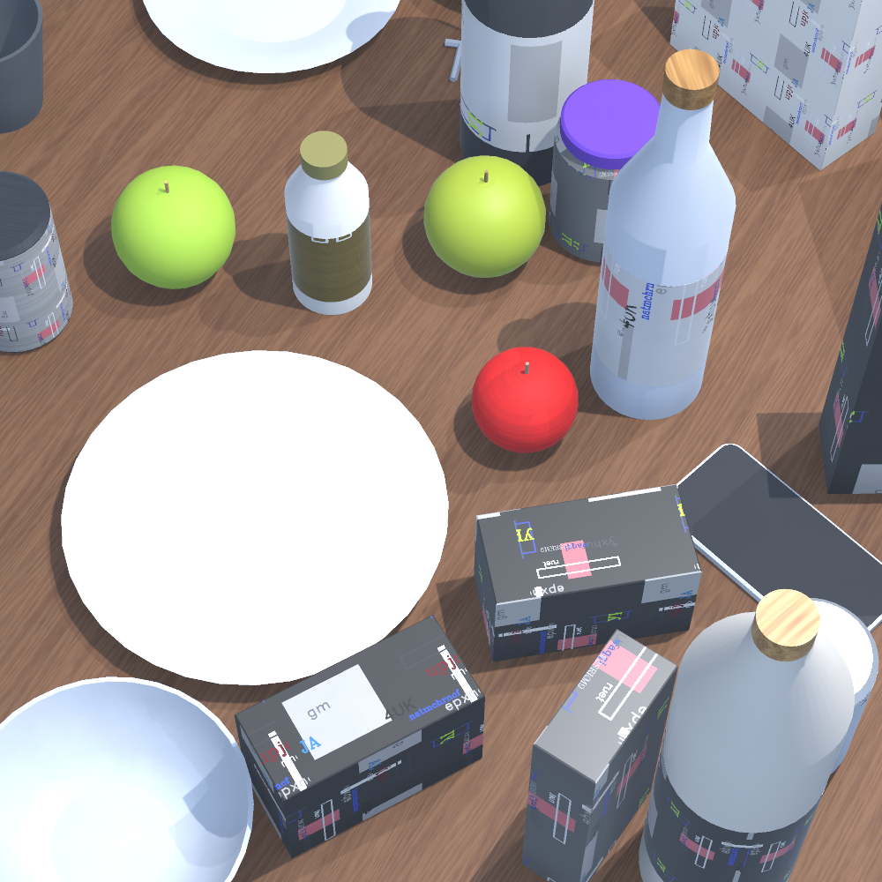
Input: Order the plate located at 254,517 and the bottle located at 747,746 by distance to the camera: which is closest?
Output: bottle
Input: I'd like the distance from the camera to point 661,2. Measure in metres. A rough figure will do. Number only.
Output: 1.6
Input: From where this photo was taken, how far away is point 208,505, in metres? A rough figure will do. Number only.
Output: 1.4
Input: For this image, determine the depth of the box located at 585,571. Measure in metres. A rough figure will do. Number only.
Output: 1.3
